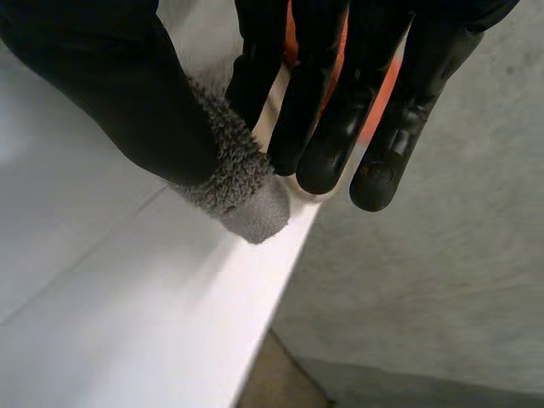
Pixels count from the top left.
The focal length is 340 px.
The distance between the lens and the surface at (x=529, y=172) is 25 in.
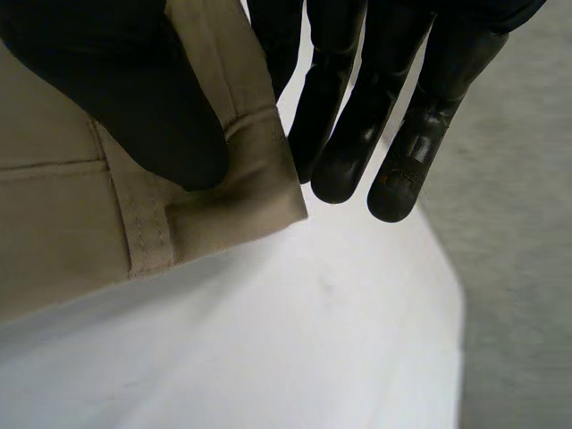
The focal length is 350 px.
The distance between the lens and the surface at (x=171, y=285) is 8 in.
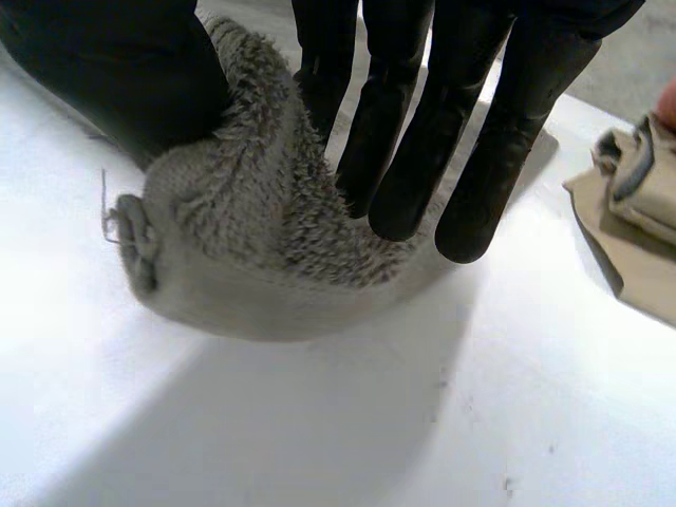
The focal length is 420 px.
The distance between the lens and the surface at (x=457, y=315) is 7 in.
